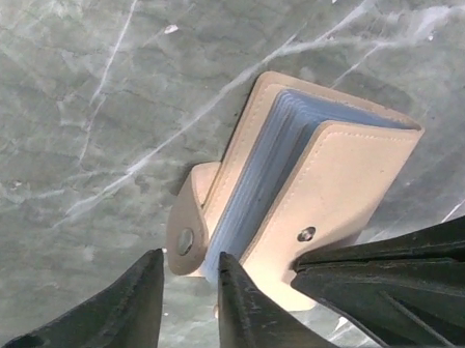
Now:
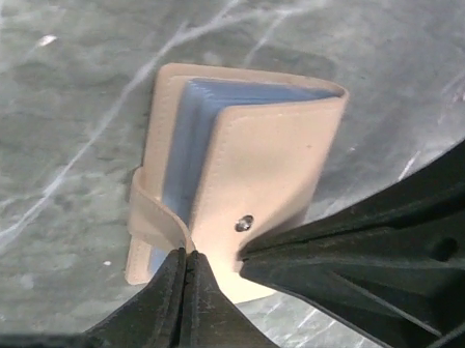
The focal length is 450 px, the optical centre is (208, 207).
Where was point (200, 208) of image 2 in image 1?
[276, 211]
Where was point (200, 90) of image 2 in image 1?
[295, 101]
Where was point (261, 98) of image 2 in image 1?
[349, 118]
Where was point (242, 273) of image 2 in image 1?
[293, 284]
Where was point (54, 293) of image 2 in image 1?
[108, 270]
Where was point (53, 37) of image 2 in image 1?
[176, 28]
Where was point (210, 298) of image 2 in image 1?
on the gripper
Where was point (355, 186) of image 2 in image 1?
[402, 221]
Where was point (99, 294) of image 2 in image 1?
hidden
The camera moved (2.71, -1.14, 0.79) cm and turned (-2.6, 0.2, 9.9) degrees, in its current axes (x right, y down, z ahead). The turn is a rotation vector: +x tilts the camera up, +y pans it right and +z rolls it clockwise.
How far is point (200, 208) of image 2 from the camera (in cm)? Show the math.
In image 1: (276, 211)
Lens distortion: small
Without the rotation = (276, 211) rotated by (2.6, -0.2, -9.9) degrees = (272, 179)
Disparity in x = 272 - 200 = 72 px
Pixels from centre = 272 - 208 = 64 px
Depth = (focal length · move right - pixels from centre · move ahead) / disparity = (450 · 2.71 - 64 · 0.79) / 72 = (1219.5 - 50.56) / 72 = 1168.94 / 72 = 16.2 cm
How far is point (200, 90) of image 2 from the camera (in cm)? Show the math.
In image 1: (295, 101)
Lens distortion: small
Without the rotation = (295, 101) rotated by (2.6, -0.2, -9.9) degrees = (273, 66)
Disparity in x = 273 - 200 = 73 px
Pixels from centre = 273 - 208 = 65 px
Depth = (focal length · move right - pixels from centre · move ahead) / disparity = (450 · 2.71 - 65 · 0.79) / 73 = (1219.5 - 51.35) / 73 = 1168.15 / 73 = 16.0 cm
